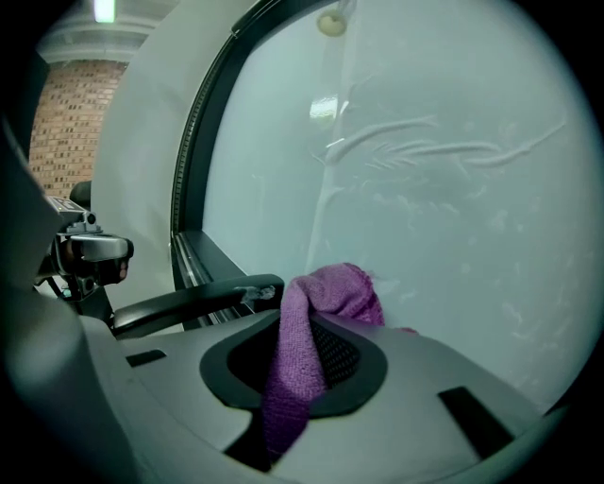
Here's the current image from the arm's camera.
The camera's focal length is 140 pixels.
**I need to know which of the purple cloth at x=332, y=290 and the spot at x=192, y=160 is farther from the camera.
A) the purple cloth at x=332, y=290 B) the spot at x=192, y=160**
B) the spot at x=192, y=160

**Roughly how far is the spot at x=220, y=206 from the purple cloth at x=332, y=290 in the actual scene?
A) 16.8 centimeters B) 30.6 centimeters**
B) 30.6 centimeters

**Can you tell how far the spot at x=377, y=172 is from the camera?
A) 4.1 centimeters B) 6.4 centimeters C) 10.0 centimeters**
C) 10.0 centimeters

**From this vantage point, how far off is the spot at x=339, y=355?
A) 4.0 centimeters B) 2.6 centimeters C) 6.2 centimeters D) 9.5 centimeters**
C) 6.2 centimeters

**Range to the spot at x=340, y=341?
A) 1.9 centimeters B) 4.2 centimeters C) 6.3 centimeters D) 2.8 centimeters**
C) 6.3 centimeters

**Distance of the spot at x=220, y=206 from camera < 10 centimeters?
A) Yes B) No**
B) No

